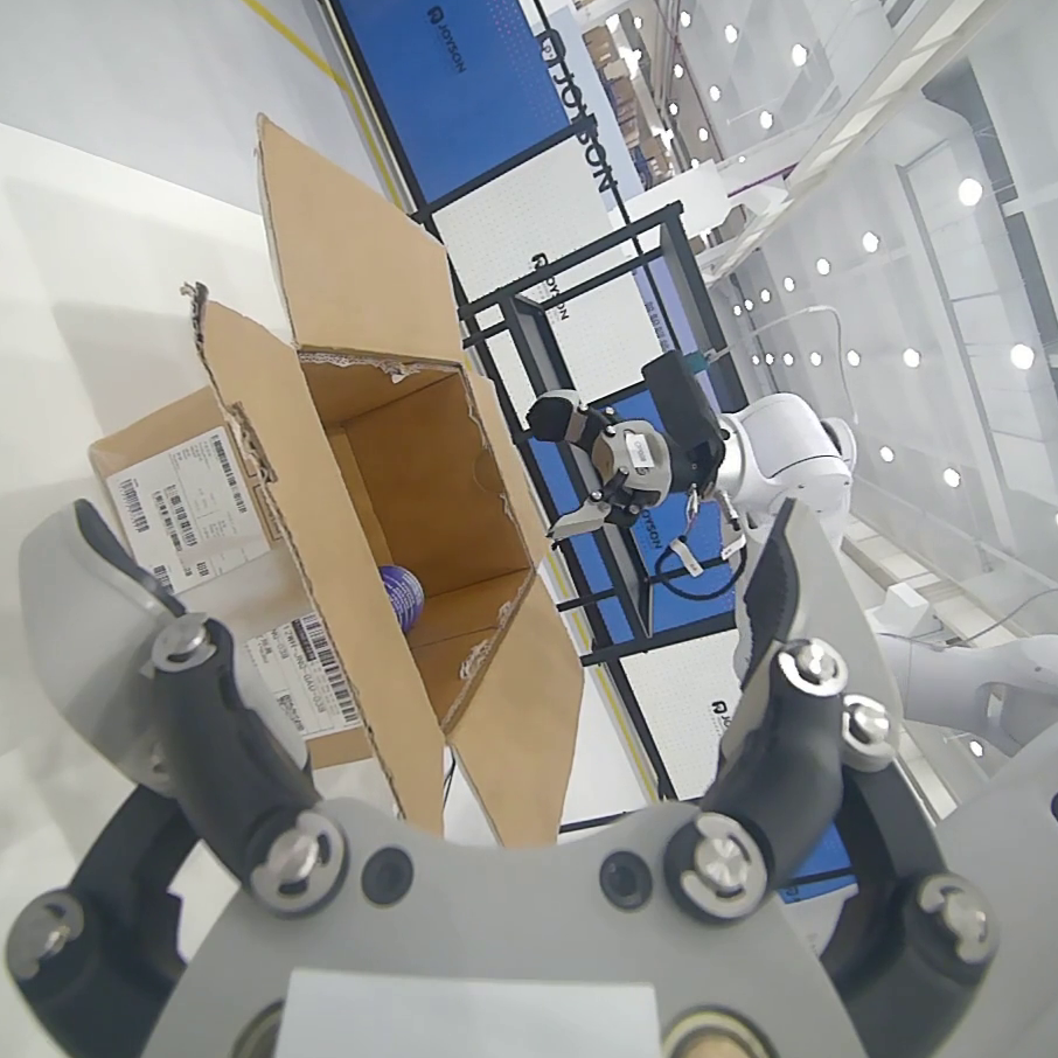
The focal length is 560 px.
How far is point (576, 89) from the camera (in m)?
2.950
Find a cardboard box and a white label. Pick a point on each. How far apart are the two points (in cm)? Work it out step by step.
Cardboard box: pixel (368, 445), depth ≈ 61.9 cm
White label: pixel (186, 509), depth ≈ 31.7 cm
Offset in the image plane ≈ 6.4 cm
Depth offset = 61.9 − 31.7 = 30.2 cm
Distance = √(offset in the image plane² + depth offset²) = √(6.4² + 30.2²) = 30.9 cm
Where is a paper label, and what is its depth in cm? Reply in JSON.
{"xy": [294, 659], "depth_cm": 31.5}
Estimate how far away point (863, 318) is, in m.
5.429
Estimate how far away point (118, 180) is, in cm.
43.2
